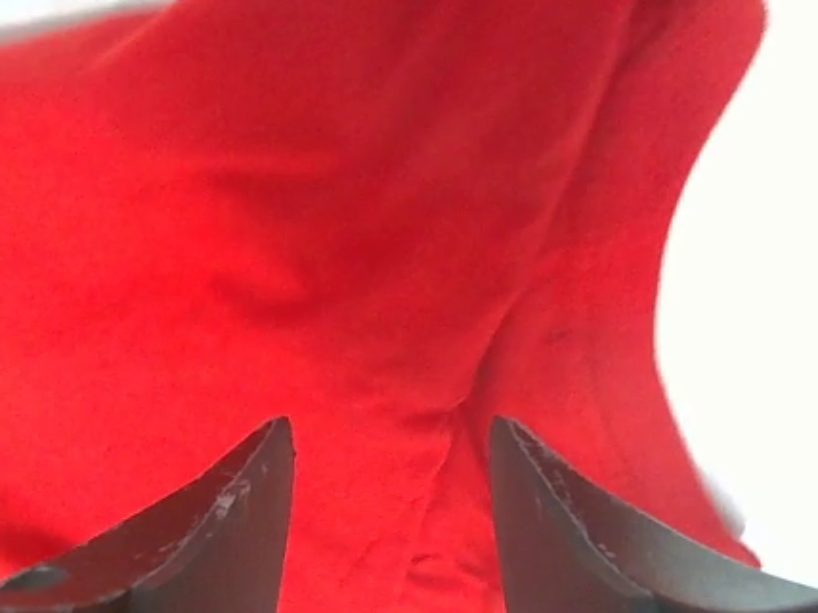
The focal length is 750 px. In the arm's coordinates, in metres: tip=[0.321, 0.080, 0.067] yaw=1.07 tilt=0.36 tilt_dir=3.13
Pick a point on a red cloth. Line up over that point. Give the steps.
Red cloth: at (262, 205)
Spot straight below the gripper: (420, 327)
Gap right in the picture ≈ -0.039 m
Gap up in the picture ≈ 0.029 m
Picture right, in the arm's axes = (cos(yaw), sin(yaw)) = (cos(1.07), sin(1.07)) = (0.480, 0.877)
Picture up, in the arm's axes = (-sin(yaw), cos(yaw)) = (-0.877, 0.480)
Move = gap right · picture right + gap up · picture up = -0.039 · (0.480, 0.877) + 0.029 · (-0.877, 0.480) = (-0.044, -0.020) m
Goal = tip + move = (0.321, 0.080) + (-0.044, -0.020) = (0.277, 0.060) m
Length of the move = √((-0.044)² + (-0.020)²) = 0.048 m
Lined up before moving (within 0.02 m)? 0.048 ≥ 0.02, so no
